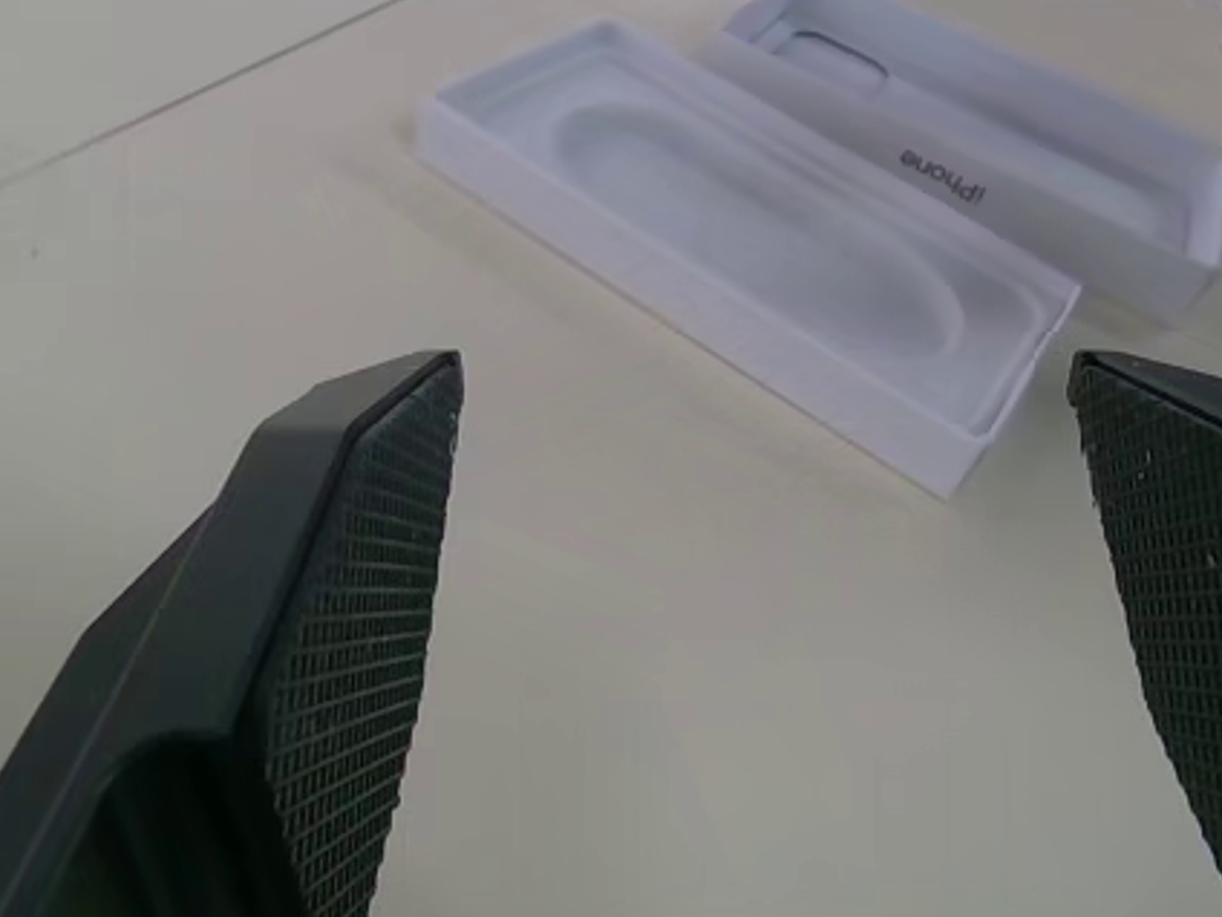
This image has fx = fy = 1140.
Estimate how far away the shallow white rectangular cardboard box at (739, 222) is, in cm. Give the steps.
Physical size: about 17.3 cm
Edges: (495, 69), (1018, 396)
Size in pixels = sqrt((1018 - 495)^2 + (396 - 69)^2) = 617 px
Depth = focal length * physical size / size in pixels = 1140 * 17.3 / 617 = 32.0 cm
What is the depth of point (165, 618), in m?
0.064
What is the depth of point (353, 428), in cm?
7.9
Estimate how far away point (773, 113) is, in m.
0.359
